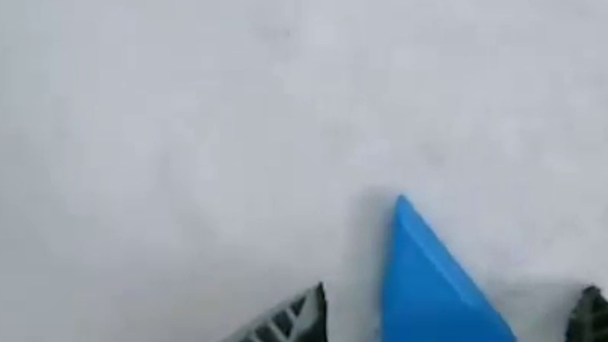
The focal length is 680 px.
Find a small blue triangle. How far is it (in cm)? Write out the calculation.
Pixel: (448, 338)
Opposite edges: (382, 320), (514, 339)
Apparent size = √((514 - 382)² + (339 - 320)²) = 133 px
Actual size ≈ 2.2 cm
Distance from the camera = focal length · actual size / apparent size = 680 · 2.2 / 133 = 11.2 cm
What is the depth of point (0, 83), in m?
0.115
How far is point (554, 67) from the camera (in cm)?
10.7
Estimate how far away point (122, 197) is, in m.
0.120
